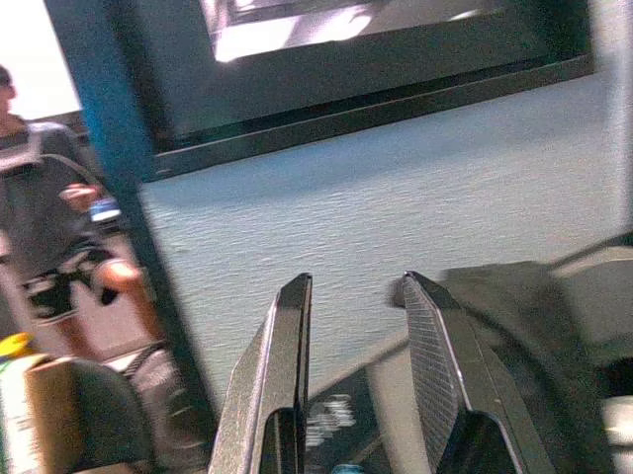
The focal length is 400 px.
Question: Point (311, 210) to point (128, 42), how far, in cm?
Answer: The distance from point (311, 210) to point (128, 42) is 25.0 centimeters.

Question: Guess how far point (399, 78) is from the lens. Answer in cm.
Answer: The depth of point (399, 78) is 49.0 centimeters.

Question: From the camera, how far is point (401, 80), in cm?
Answer: From the lens, point (401, 80) is about 49.2 centimeters away.

Question: Range to point (128, 42), in cm?
Answer: Along the camera's viewing axis, point (128, 42) is 39.3 centimeters out.

Question: Would you say point (311, 210) lies more than 100 centimeters from where the camera is?
Answer: Nope

Question: how far between point (401, 80) and point (284, 396)
Answer in cm.
Answer: Point (284, 396) lies at a distance from point (401, 80) of about 49.0 centimeters.

Question: Point (399, 78) to point (361, 57), how far, in cm?
Answer: The straight-line distance between point (399, 78) and point (361, 57) is 5.4 centimeters.

